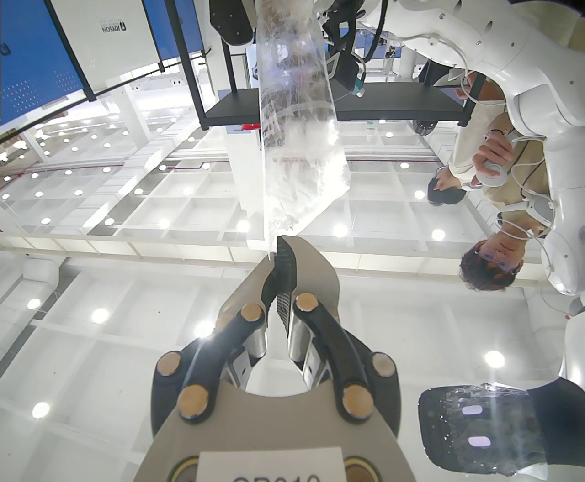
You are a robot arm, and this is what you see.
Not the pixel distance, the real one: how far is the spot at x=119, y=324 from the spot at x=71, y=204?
3.27 meters
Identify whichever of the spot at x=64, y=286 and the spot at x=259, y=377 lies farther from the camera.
the spot at x=64, y=286
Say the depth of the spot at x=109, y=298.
4.48 meters
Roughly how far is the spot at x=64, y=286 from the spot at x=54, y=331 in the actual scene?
1.01 meters
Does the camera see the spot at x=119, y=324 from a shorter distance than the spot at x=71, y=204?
yes
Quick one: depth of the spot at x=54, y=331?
4.31 meters
